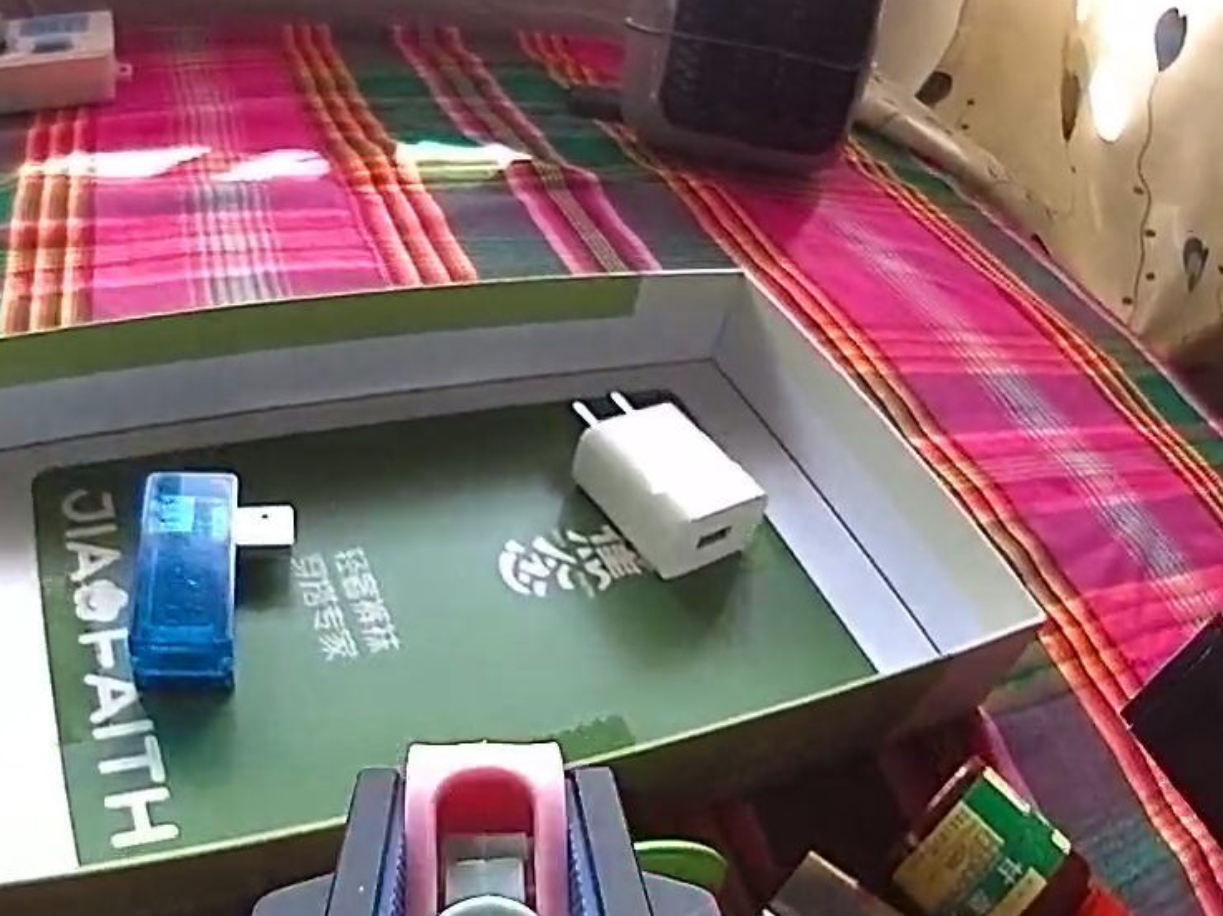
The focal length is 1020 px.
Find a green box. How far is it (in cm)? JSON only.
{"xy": [312, 337], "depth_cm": 26.2}
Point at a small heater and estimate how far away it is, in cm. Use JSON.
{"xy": [749, 14], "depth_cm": 40.1}
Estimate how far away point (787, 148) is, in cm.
44.4
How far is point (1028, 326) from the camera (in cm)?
40.1
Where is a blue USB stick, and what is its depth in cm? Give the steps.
Pixel: (180, 579)
Edge pixels: (131, 582), (236, 582)
Size in pixels = 236 − 131 = 105 px
Physical size ≈ 2.2 cm
Distance from the camera = focal length × physical size ÷ size in pixels = 1020 × 2.2 ÷ 105 = 21.4 cm
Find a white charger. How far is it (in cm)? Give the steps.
Pixel: (666, 503)
Edge pixels: (596, 419), (732, 555)
Size in pixels = √((732 − 596)² + (555 − 419)²) = 192 px
Physical size ≈ 4.9 cm
Distance from the camera = focal length × physical size ÷ size in pixels = 1020 × 4.9 ÷ 192 = 26.0 cm
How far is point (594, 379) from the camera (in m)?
0.301
